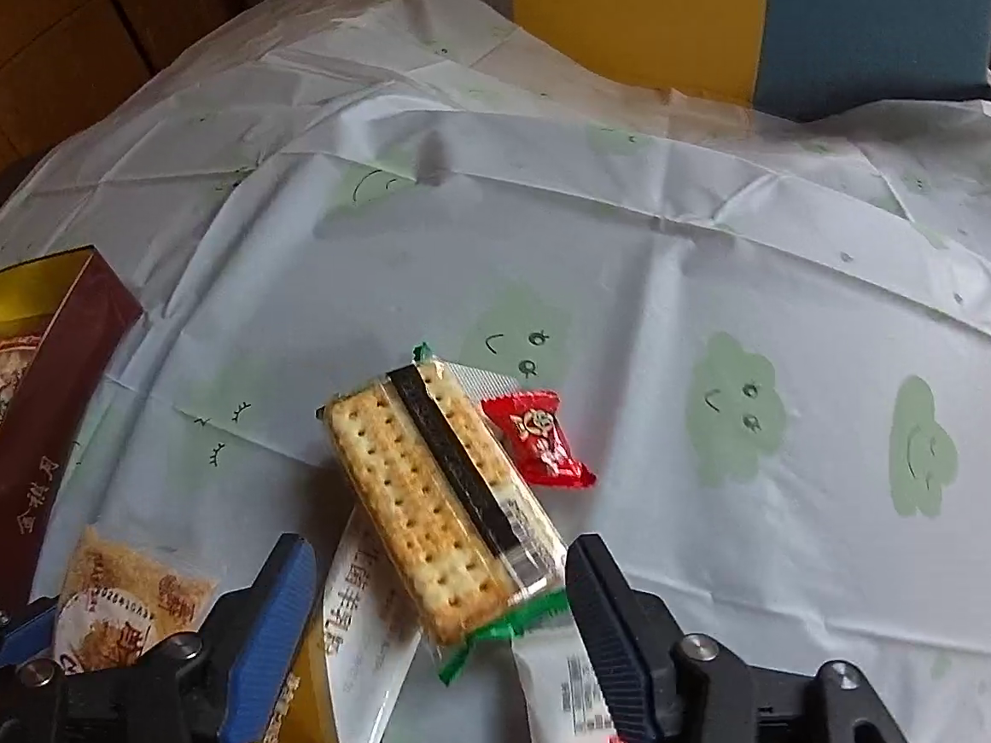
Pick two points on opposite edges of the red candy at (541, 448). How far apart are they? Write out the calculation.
Physical size ≈ 3.7 cm
Endpoints: (516, 393), (558, 486)
Size in pixels = sqrt((558 - 516)^2 + (486 - 393)^2) = 102 px
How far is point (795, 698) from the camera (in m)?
0.060
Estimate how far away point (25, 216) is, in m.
0.432
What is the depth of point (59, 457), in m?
0.210
